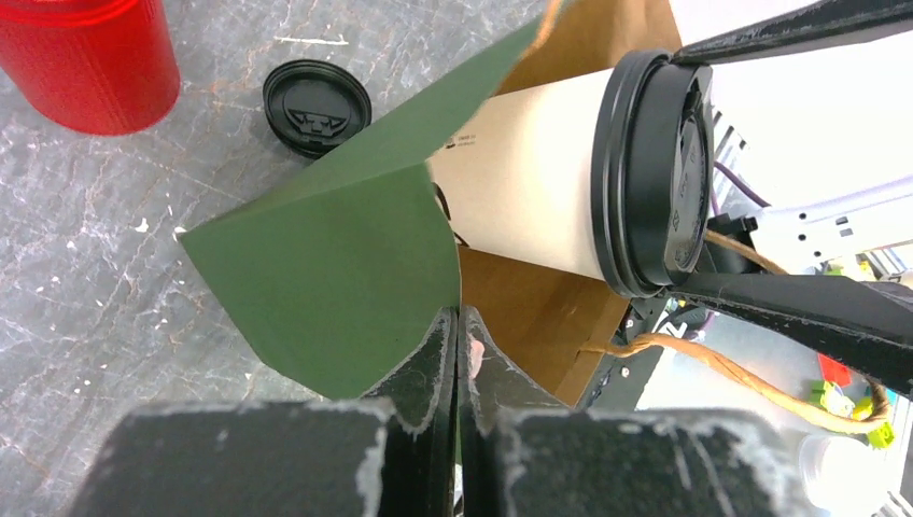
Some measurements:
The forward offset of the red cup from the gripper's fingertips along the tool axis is 19 cm.
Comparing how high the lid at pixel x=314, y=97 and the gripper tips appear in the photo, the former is higher.
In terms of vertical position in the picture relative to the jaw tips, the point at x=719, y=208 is further up.
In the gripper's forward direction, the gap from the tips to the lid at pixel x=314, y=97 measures 30 cm.
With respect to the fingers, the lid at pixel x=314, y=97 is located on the left.
